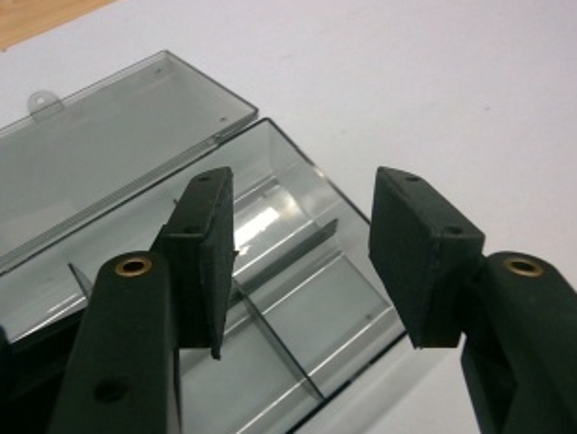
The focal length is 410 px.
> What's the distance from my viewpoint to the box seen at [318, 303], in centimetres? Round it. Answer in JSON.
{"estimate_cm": 21}
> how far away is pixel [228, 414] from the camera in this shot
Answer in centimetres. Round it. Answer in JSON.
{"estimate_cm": 18}
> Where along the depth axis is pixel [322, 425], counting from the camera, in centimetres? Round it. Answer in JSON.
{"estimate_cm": 18}
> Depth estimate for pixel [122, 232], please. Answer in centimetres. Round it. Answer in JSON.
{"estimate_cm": 20}
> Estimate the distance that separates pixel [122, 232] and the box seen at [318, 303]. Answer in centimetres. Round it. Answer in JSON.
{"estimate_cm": 11}
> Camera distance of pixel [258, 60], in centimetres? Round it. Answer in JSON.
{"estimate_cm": 30}
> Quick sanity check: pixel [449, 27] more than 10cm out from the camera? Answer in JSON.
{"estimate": true}
